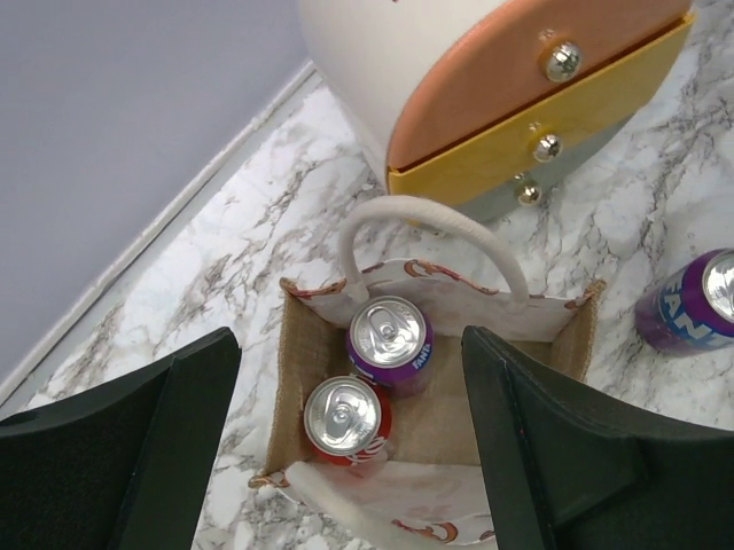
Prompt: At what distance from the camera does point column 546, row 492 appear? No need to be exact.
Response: 79 millimeters

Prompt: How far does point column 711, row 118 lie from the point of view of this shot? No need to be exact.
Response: 439 millimeters

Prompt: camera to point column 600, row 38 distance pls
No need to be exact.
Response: 263 millimeters

